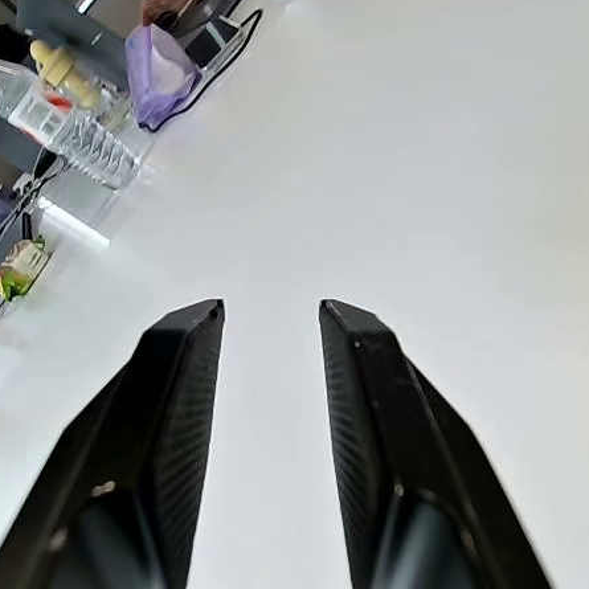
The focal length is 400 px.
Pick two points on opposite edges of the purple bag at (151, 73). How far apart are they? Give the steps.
Real span ≈ 10.9 cm
Endpoints: (129, 92), (182, 49)
Span in the image = sqrt((182 - 129)^2 + (92 - 49)^2) = 68 px
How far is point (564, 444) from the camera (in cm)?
12.5
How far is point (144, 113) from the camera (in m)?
0.639
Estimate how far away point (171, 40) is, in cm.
58.8
